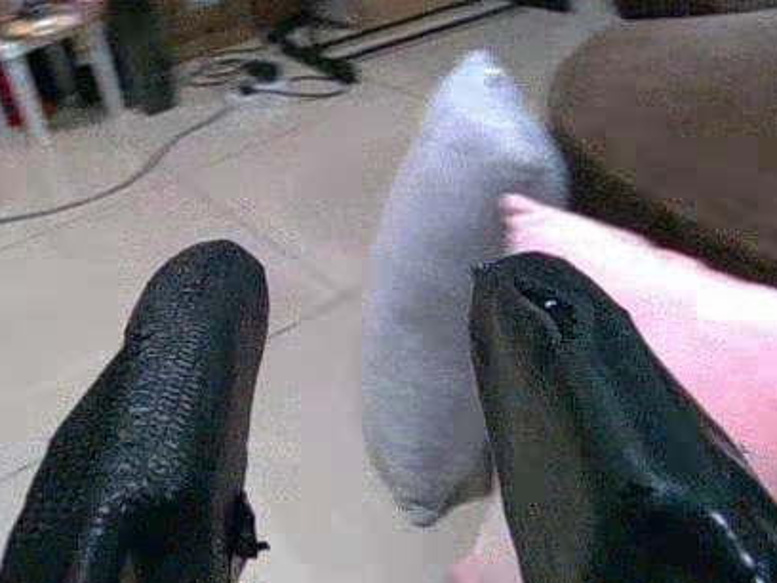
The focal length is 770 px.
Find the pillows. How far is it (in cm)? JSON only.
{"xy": [442, 269], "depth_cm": 65.8}
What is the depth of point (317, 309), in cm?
109.1
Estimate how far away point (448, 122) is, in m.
0.671
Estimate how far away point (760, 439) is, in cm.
39.7
